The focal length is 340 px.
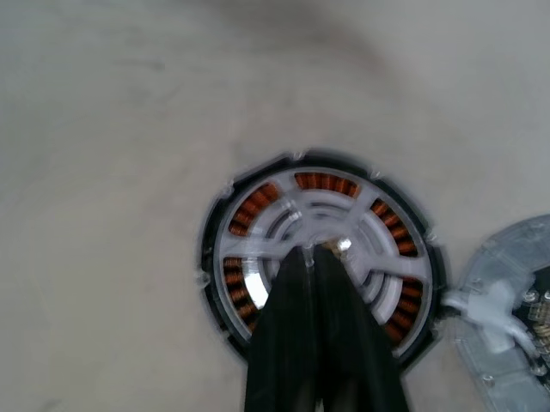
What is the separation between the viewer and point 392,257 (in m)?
0.12

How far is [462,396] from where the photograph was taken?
11.3 centimetres

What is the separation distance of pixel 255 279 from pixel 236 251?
1.1cm

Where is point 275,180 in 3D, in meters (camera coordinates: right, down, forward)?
(0.003, -0.010, 0.124)

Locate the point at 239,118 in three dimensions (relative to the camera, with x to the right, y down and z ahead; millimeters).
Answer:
(-15, -46, 175)

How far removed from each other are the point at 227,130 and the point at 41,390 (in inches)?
4.98

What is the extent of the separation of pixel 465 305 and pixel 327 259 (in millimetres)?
72

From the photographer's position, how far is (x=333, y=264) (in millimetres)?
86

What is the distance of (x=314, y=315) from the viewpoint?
0.231 ft

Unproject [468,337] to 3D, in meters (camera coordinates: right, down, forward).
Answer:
(0.072, 0.047, 0.120)

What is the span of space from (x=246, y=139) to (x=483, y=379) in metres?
0.14

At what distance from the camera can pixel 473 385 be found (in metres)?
0.12

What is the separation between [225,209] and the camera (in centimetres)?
11.9

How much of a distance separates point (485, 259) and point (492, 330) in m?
0.03

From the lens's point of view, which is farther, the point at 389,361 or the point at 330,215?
the point at 330,215

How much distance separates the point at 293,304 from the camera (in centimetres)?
7.1

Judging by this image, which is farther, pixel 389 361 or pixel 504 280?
pixel 504 280

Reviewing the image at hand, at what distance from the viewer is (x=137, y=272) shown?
0.13m

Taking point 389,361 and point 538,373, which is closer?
point 389,361

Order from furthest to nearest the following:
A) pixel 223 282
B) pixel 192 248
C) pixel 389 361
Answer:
pixel 192 248 > pixel 223 282 > pixel 389 361

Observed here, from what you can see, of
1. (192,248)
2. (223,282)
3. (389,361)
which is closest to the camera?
(389,361)

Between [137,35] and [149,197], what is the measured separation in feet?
0.35

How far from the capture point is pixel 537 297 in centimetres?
11.7
